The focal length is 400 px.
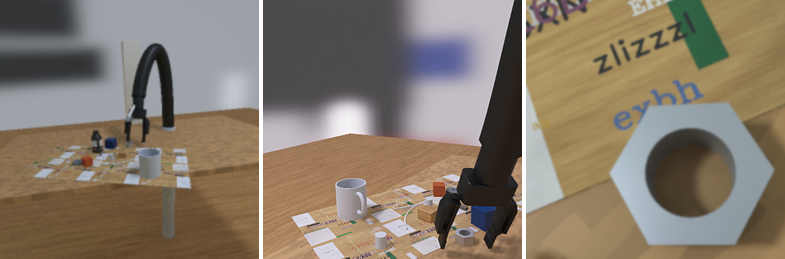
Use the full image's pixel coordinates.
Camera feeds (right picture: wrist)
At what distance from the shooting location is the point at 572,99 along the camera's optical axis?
14.2cm

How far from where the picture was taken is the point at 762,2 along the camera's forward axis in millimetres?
143

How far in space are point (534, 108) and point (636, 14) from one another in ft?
0.163

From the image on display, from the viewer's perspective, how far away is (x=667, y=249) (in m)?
0.125

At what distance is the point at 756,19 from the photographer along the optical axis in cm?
14.1

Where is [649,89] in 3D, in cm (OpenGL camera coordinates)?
(-0.2, 1.4, -13.9)

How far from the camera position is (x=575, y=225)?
0.428ft

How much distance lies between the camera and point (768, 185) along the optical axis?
12.6cm

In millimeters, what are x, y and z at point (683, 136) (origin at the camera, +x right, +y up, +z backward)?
(8, -2, -120)

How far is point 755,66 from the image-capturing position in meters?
0.137

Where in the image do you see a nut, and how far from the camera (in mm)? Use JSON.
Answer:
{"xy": [674, 135], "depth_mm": 117}

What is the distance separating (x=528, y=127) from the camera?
0.141 meters
